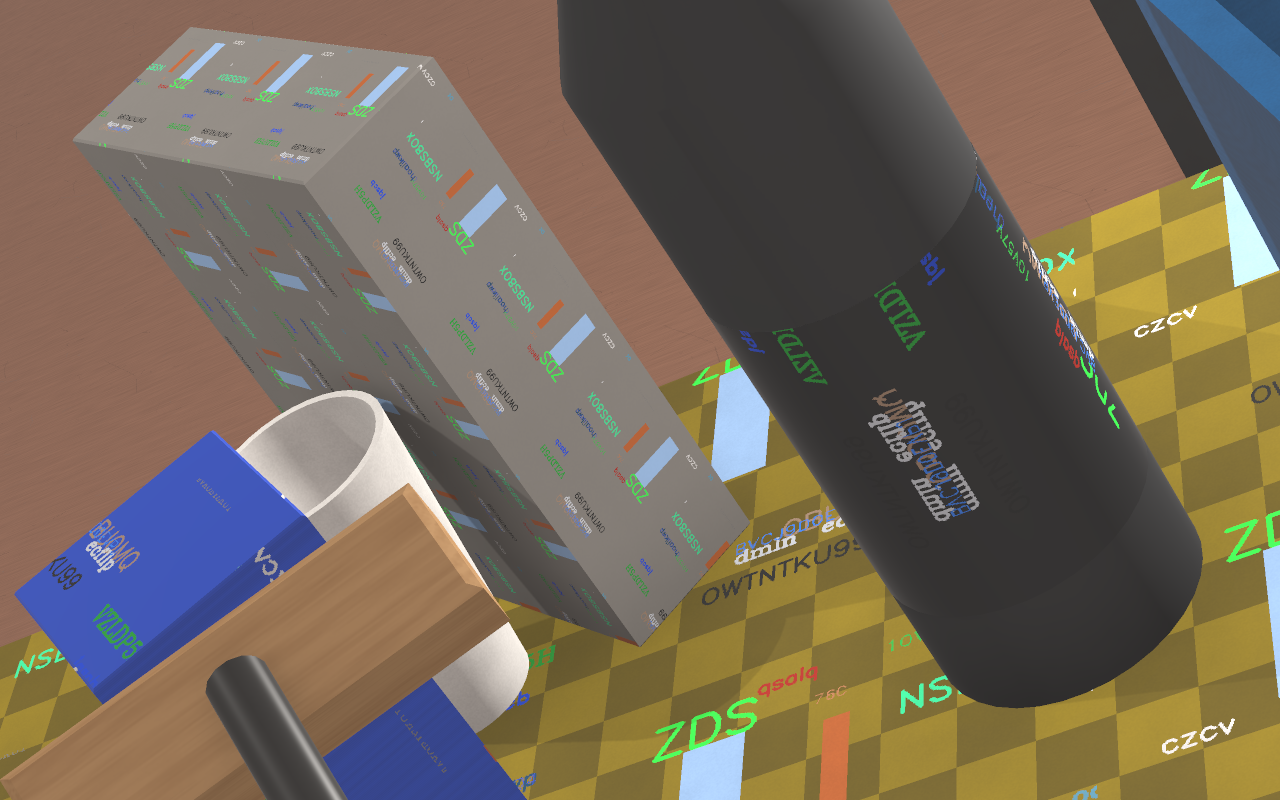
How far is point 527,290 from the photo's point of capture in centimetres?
104.7

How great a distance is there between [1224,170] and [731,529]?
0.210 metres

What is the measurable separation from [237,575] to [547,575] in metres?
0.283

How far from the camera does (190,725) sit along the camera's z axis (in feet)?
1.912

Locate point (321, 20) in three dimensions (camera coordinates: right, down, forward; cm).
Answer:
(-36.8, -43.8, 381.0)

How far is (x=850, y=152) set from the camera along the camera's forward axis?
0.867m

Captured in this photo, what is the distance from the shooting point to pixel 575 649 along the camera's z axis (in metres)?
1.116

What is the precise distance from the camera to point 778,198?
868 millimetres

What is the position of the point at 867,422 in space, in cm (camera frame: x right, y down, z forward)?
(6.3, 0.6, 91.2)

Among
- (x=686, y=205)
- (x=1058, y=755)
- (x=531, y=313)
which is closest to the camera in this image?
(x=686, y=205)

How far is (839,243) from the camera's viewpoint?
0.877 m

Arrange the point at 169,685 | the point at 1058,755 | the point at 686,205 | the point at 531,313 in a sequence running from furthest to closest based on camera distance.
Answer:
the point at 531,313, the point at 1058,755, the point at 686,205, the point at 169,685

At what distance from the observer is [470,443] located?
3.481 feet

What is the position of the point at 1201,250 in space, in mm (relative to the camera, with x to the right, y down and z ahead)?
(188, -50, 1102)

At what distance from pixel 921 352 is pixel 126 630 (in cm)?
22.7

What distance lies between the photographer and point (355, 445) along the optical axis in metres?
1.104

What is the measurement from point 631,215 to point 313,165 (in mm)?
2103

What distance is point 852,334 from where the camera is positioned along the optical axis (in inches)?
35.15

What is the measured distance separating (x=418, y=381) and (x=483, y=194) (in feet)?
0.215

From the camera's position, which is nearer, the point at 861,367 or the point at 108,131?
the point at 861,367

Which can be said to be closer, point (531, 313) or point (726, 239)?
point (726, 239)

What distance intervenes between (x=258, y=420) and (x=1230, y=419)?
87.06 inches

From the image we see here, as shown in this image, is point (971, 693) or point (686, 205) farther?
point (971, 693)
